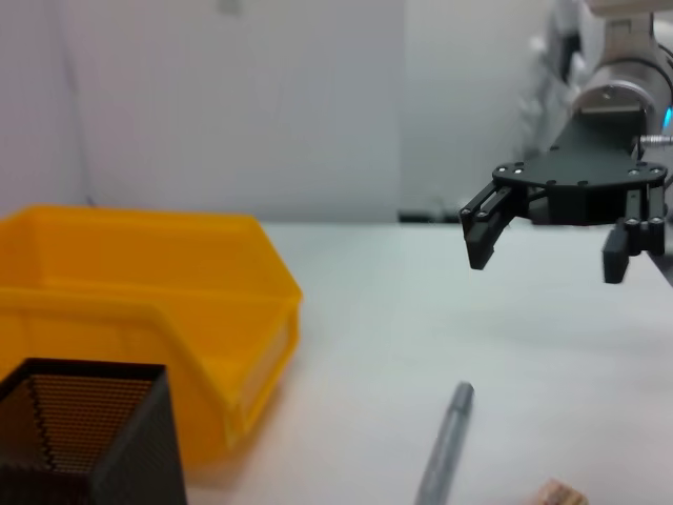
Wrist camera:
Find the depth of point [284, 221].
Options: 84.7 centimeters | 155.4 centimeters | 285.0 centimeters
84.7 centimeters
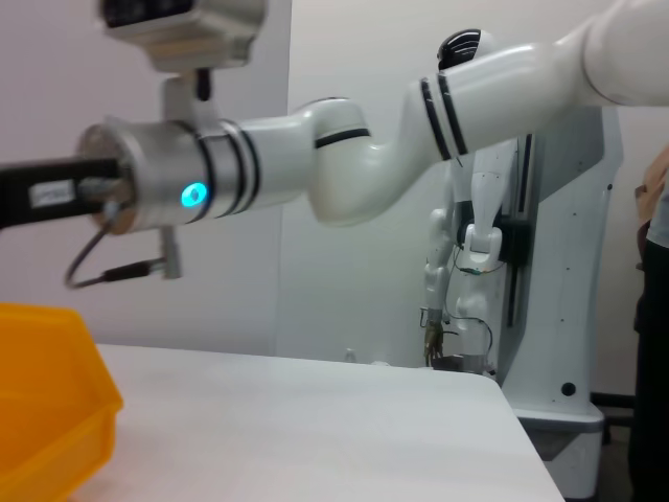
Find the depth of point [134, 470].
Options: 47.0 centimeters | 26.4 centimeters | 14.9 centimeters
47.0 centimeters
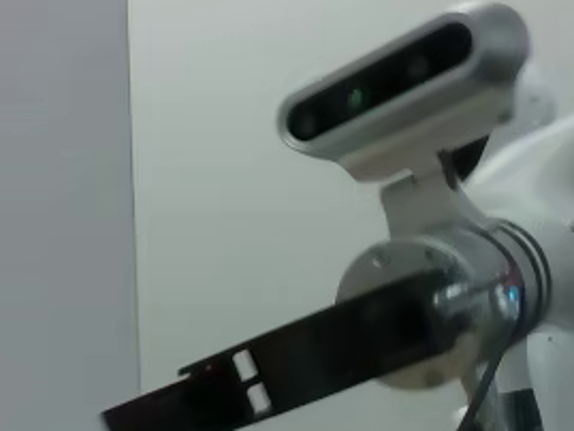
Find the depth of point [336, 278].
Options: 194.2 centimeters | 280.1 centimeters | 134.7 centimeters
280.1 centimeters
